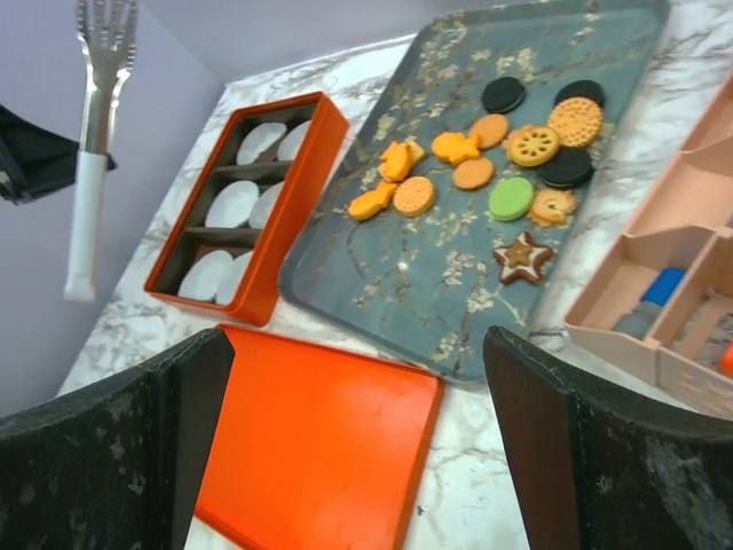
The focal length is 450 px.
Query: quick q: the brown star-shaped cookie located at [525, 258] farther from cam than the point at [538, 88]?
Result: No
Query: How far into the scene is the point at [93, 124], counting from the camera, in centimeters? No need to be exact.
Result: I'd say 39 centimeters.
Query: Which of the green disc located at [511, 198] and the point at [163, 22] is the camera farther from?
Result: The point at [163, 22] is further.
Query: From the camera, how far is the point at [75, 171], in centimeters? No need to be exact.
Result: It's about 43 centimeters away.
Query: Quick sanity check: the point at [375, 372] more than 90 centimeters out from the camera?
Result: No
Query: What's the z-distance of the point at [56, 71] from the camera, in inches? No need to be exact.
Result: About 28 inches from the camera.
